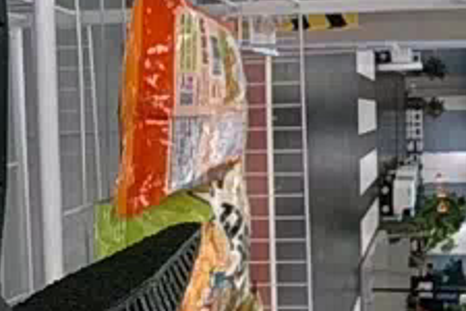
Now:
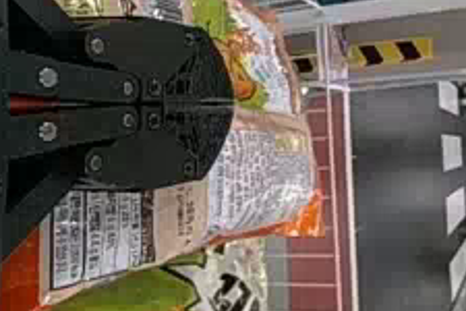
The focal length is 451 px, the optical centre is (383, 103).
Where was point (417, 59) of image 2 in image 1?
[343, 27]
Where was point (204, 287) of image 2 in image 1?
[216, 209]
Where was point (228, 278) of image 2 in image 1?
[226, 206]
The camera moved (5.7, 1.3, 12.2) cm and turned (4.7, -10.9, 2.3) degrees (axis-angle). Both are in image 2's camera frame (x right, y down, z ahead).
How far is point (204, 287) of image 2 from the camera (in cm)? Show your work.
In image 1: (216, 209)
Lens distortion: small
Without the rotation = (216, 209) rotated by (-4.7, 10.9, -2.3) degrees = (310, 247)
Shift in x = 310 − 204 = 106 px
Pixels from centre = 310 − 383 = -73 px
Depth = (focal length × move right − pixels from centre × move ahead) / shift = (451 × 5.7 − (-73) × 12.2) / 106 = (2570.7 − (-890.6)) / 106 = 3461.3 / 106 = 32.7 cm
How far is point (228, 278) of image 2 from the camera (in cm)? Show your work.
In image 1: (226, 206)
Lens distortion: small
Without the rotation = (226, 206) rotated by (-4.7, 10.9, -2.3) degrees = (320, 245)
Shift in x = 320 − 228 = 92 px
Pixels from centre = 320 − 383 = -63 px
Depth = (focal length × move right − pixels from centre × move ahead) / shift = (451 × 5.7 − (-63) × 12.2) / 92 = (2570.7 − (-768.6)) / 92 = 3339.3 / 92 = 36.3 cm
